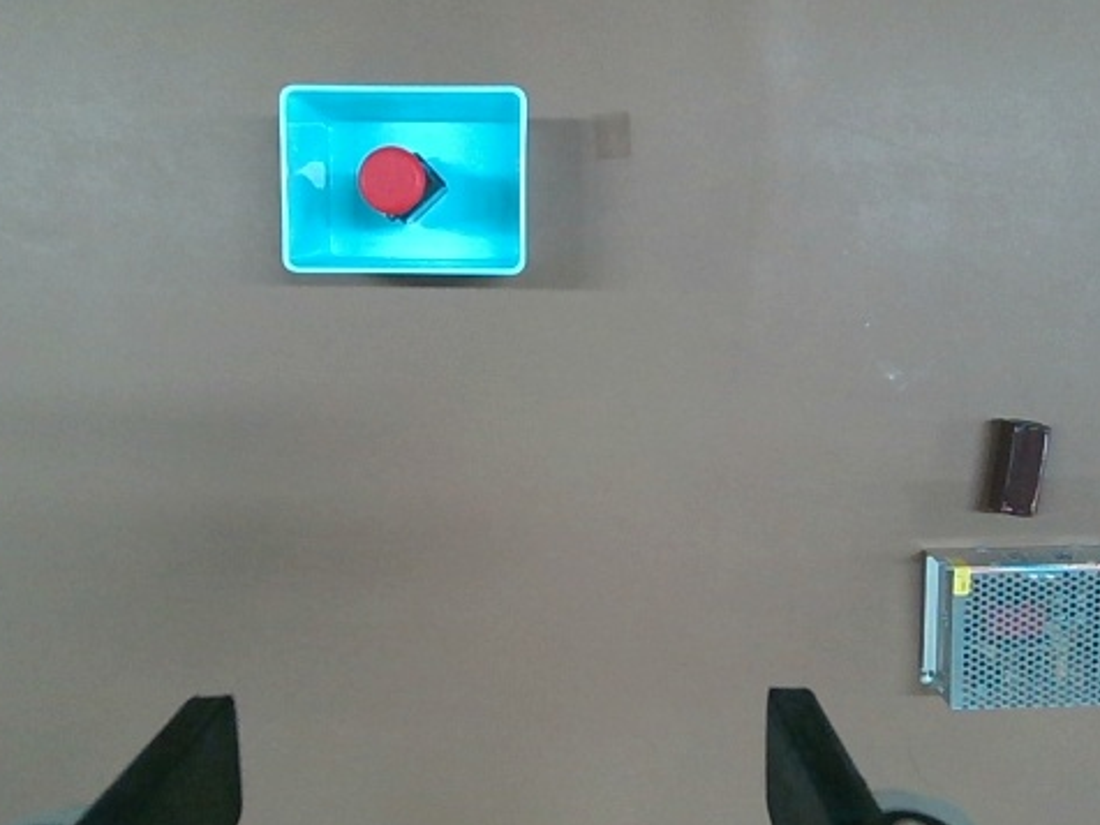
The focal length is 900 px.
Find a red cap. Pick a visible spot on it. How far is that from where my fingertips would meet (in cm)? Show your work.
Where the fingertips would meet: pixel (507, 713), depth ≈ 16.4 cm
Red cap: pixel (396, 179), depth ≈ 51.2 cm
Ahead = object depth - fingertip depth = 51.2 - 16.4 = 34.8 cm
Right of the fingertips ≈ -8.6 cm
Down from the fingertips ≈ -17.4 cm
Straight-line distance = √(ahead² + right² + down²) = √(34.8² + (-8.6)² + (-17.4)²) = 39.8 cm
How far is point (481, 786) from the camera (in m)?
0.641
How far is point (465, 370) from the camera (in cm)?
60.5
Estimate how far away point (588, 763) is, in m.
0.638
